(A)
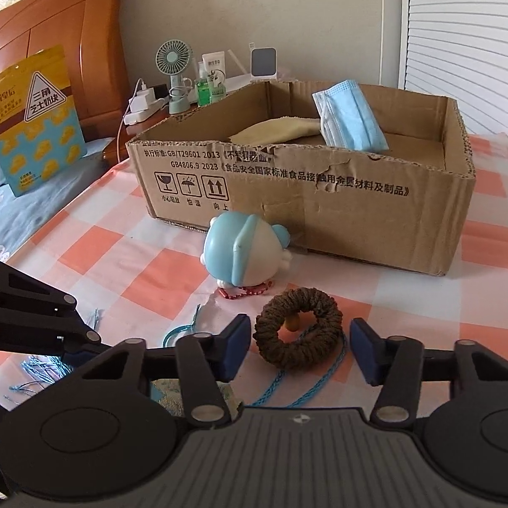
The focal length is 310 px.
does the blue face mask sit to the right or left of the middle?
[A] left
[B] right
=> B
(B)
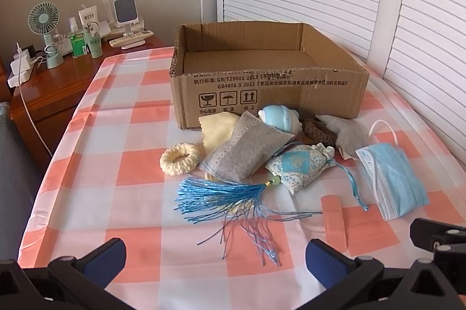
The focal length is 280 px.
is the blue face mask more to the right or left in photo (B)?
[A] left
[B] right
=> B
